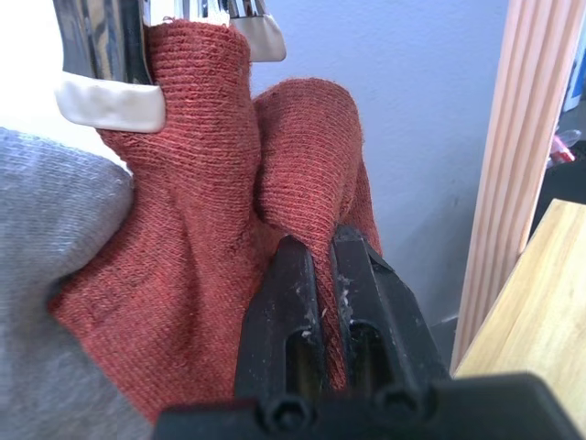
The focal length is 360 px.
Relative to the camera, the metal clip at x=109, y=102 sits at a depth of 7 centimeters.
The distance from the camera to the grey sock at x=55, y=276 is 9 centimeters.
Measured from the camera, pixel x=222, y=324 is 9 centimeters away.
Pixel x=287, y=182 appears at a camera distance of 9 centimeters.
The metal clip at x=109, y=102 and pixel x=46, y=244 sit about 4 centimeters from each other.
Pixel x=193, y=93 appears at a camera distance of 7 centimeters.
